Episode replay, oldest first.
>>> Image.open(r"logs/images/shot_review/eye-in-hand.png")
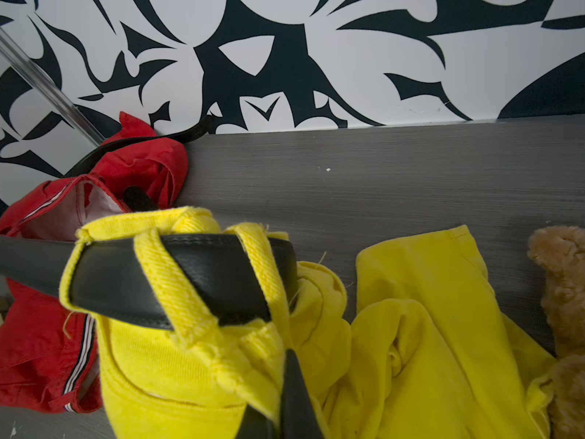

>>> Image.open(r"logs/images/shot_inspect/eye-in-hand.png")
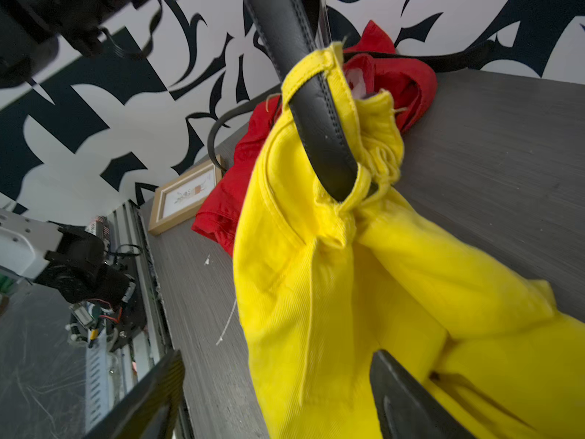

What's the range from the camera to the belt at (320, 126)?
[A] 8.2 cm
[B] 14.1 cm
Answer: B
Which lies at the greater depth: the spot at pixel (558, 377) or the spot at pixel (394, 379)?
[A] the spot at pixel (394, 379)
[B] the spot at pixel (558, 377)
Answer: B
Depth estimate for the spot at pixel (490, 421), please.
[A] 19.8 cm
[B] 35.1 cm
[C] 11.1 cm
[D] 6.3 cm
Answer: A
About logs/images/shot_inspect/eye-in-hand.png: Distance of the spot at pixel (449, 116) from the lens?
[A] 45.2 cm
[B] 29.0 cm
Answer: A
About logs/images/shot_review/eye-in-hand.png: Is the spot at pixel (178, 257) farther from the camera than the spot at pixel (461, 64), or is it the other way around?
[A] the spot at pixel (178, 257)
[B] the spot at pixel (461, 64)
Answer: B
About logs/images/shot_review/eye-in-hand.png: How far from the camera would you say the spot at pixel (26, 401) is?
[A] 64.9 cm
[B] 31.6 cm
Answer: B
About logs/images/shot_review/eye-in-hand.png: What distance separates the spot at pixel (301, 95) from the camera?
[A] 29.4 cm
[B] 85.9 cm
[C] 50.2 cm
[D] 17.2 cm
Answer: C
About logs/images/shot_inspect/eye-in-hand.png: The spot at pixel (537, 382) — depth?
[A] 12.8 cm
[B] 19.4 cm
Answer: B
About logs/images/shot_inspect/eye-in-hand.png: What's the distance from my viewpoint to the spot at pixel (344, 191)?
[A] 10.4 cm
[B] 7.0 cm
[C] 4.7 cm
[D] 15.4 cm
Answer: D
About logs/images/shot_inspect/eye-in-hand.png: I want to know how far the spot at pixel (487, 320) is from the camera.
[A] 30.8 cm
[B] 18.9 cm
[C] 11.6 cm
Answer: B
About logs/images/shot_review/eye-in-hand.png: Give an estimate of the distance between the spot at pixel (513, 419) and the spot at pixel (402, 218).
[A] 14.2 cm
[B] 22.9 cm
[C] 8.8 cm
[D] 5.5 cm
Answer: B
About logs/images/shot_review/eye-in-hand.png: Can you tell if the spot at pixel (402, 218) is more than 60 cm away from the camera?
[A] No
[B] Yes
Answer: A
